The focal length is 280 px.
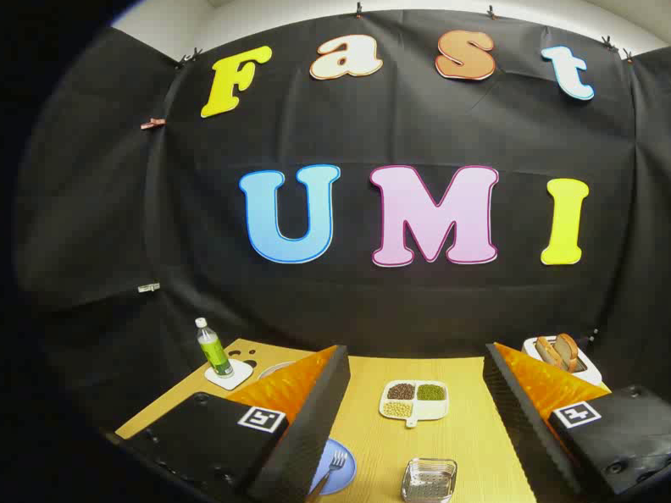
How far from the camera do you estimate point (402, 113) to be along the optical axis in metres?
0.706

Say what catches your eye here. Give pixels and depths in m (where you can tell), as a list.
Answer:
- small wire cutlery holder (429, 481)
- wooden table (377, 446): 0.434 m
- round blue plate (346, 476)

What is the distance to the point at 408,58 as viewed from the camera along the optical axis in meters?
0.664

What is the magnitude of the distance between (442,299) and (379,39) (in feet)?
3.373

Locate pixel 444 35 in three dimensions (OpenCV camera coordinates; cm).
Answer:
(28.8, -85.0, 61.4)

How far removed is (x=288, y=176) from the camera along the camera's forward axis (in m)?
0.836

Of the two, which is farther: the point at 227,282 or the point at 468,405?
the point at 227,282

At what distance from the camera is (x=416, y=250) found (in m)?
0.765

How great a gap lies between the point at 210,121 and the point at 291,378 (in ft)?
3.718

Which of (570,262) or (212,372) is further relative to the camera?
(212,372)

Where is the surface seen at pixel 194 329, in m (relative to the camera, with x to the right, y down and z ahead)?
(-0.643, 0.379, 1.058)

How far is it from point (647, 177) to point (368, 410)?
1.216 meters

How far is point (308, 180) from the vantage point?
81.7cm

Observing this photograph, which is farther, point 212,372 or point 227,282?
point 227,282

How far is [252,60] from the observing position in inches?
32.69

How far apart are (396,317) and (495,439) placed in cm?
50.9

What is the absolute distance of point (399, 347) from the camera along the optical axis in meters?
0.834

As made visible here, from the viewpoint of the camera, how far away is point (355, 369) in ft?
2.524
